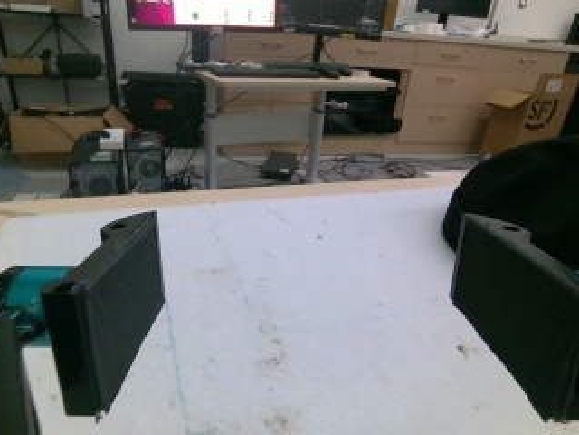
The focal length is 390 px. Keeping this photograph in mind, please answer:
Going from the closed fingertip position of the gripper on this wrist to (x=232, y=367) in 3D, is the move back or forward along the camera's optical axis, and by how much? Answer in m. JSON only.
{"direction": "forward", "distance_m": 0.104}

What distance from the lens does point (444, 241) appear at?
1.231 ft

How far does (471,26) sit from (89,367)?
3.576m

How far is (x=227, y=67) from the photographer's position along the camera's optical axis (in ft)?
4.849

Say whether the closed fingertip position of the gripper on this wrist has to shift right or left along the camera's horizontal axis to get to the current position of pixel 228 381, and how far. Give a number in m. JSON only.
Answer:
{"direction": "left", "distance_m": 0.037}

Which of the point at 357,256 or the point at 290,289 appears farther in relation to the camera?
the point at 357,256

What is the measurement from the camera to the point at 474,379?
0.226 meters

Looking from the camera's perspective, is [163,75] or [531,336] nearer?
[531,336]

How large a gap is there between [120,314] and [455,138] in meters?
3.231

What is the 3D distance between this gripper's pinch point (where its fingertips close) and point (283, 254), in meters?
0.220

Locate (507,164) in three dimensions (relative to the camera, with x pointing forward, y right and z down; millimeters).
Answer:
(355, 192, -47)

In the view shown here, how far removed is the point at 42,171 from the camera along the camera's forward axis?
2.044 m

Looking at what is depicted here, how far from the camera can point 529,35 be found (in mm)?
3172

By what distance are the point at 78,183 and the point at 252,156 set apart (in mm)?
1334

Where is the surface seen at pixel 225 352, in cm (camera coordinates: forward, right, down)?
(22.7, -3.8, 7.9)

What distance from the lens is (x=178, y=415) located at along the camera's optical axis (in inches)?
7.35

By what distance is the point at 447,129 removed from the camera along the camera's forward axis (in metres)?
2.931

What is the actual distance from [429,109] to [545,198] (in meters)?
2.726

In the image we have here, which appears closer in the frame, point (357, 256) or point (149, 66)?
point (357, 256)

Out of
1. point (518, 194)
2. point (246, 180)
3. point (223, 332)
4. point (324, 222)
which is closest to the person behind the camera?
point (223, 332)

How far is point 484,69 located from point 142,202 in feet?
9.923

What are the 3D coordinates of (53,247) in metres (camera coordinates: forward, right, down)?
(0.309, -0.194, 0.025)

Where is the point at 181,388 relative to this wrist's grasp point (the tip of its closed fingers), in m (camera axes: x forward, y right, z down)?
(0.088, -0.061, 0.083)

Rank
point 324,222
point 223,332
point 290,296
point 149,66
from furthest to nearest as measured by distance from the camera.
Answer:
1. point 149,66
2. point 324,222
3. point 290,296
4. point 223,332

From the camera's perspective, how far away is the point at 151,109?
2.431 m

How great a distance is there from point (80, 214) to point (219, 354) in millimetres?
226

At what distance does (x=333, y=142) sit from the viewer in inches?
106.05
